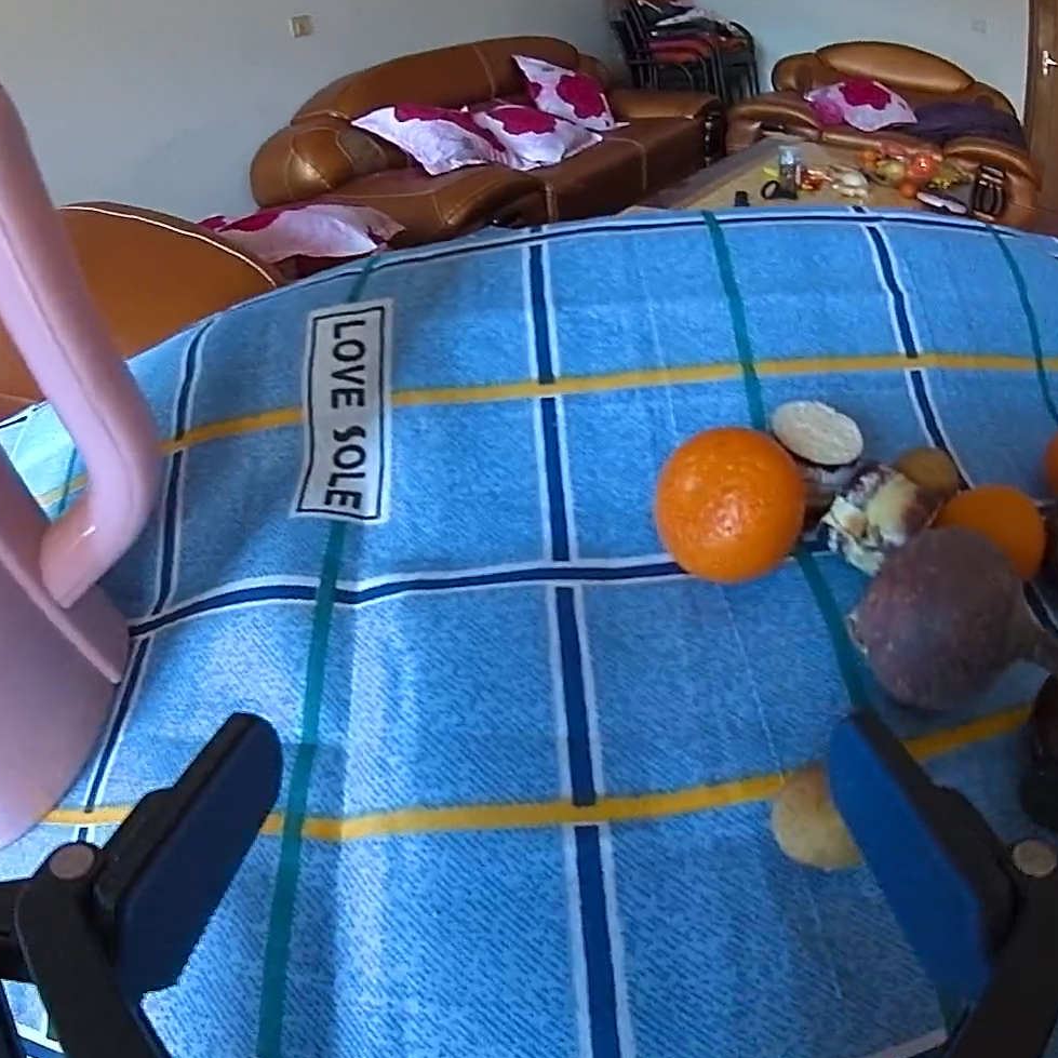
[request] If the big orange @ x=730, y=496 were shoved to the left across the picture, would it head toward the middle or the edge?
[reply] The middle.
[request] Splitting the image with a vertical line between the tall pink kettle @ x=3, y=638 and the big orange @ x=730, y=496, is the tall pink kettle @ x=3, y=638 in the right or left part?
[reply] Left.
[request] Suppose the photo fades out column by column, beginning on the right. Is the tall pink kettle @ x=3, y=638 gone before the middle of the picture?
[reply] No.
